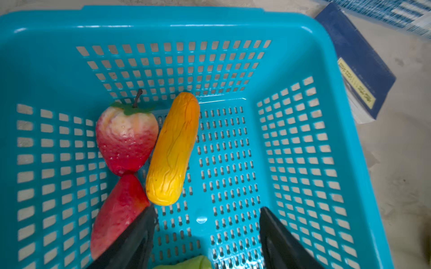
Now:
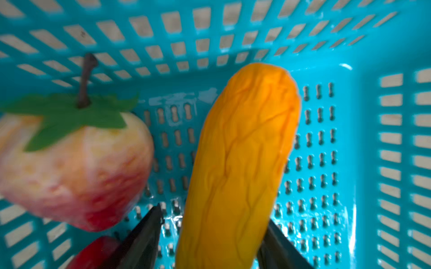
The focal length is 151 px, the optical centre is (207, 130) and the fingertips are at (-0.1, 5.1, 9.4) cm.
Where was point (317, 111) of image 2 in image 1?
[236, 119]
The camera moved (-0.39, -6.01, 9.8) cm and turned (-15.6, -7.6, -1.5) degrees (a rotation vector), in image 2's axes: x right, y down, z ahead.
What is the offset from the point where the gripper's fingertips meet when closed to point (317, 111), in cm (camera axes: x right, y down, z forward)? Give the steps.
In image 1: (236, 119)
Lens distortion: small
With the camera's turn undone = (236, 119) rotated by (15.6, 7.6, 1.5) degrees = (261, 76)
Parallax in x = 261 - 317 = -56 px
Pixels from centre = 261 - 207 = 54 px
Depth = (focal length · move right - pixels from centre · move ahead) / parallax = (151 · (-0.39) - 54 · 9.8) / (-56) = (-58.89 - 529.2) / (-56) = -588.09 / (-56) = 10.5 cm
Right of the camera = (x - centre x) · depth / focal length = (317 - 207) · 10.5 / 151 = 7.6 cm
Down from the camera = (y - centre y) · depth / focal length = (111 - 130) · 10.5 / 151 = -1.3 cm
From the fingertips = (right, down, depth) - fingertips = (7.6, -1.3, 10.5) - (-0.1, 5.1, 9.4) = (7.7, -6.4, 1.1) cm
Between the fingers? no
